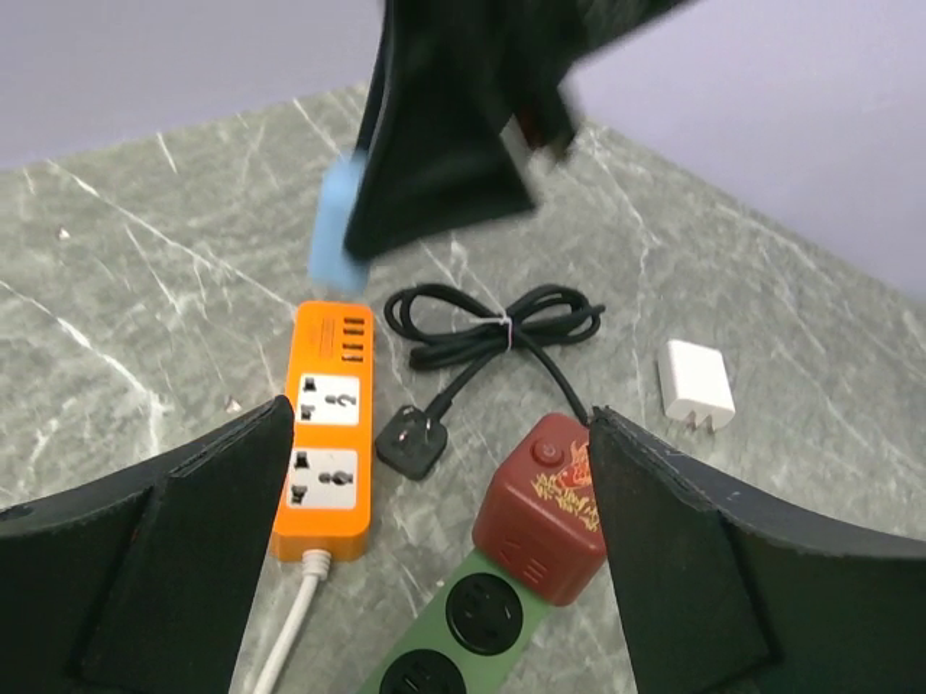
Moving the green power strip toward the blue plug: is that a move to the left or to the right in this view?
A. left
B. right
-> A. left
Going by the picture alone, is the green power strip up or down from the blue plug? Select one.
A. up
B. down
-> B. down
Would a 40 mm advance of the gripper push its fingertips past the spot where they're even with the blue plug?
A. No
B. Yes
-> A. No
